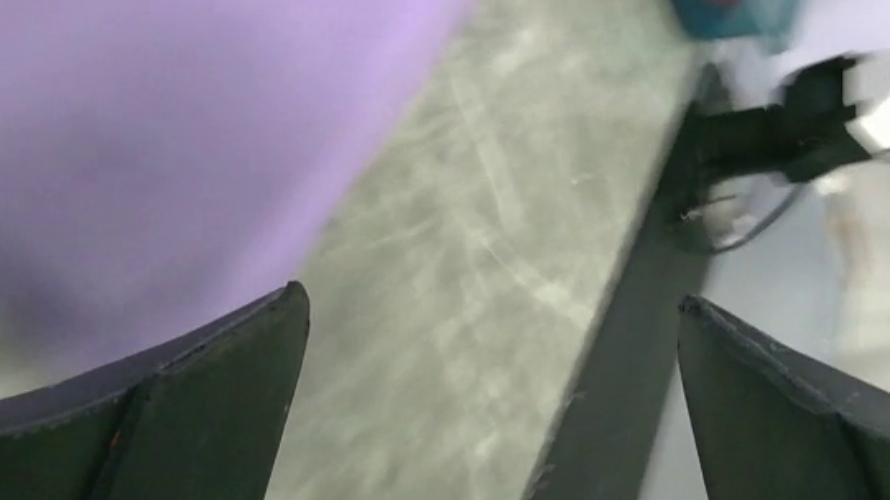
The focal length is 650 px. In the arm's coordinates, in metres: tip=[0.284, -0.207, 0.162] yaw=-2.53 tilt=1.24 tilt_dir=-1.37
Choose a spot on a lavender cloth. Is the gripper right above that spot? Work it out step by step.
Lavender cloth: pixel (227, 7)
Spot straight below the gripper: (208, 315)
Error right in the picture ≈ -0.016 m, after correcting for the viewing angle (in raw pixels, the point is right of the landing spot)
Error up in the picture ≈ 0.114 m
Picture right, in the arm's axes = (cos(yaw), sin(yaw)) = (cos(-2.53), sin(-2.53)) = (-0.819, -0.574)
Picture up, in the arm's axes = (-sin(yaw), cos(yaw)) = (0.574, -0.819)
Move = error right * picture right + error up * picture up = -0.016 * (-0.819, -0.574) + 0.114 * (0.574, -0.819) = (0.079, -0.084) m
Target = tip + move = (0.284, -0.207) + (0.079, -0.084) = (0.363, -0.291) m
Length of the move = sqrt(0.079^2 + (-0.084)^2) = 0.115 m
Lined up (within 0.02 m)? 0.115 >= 0.02, so no
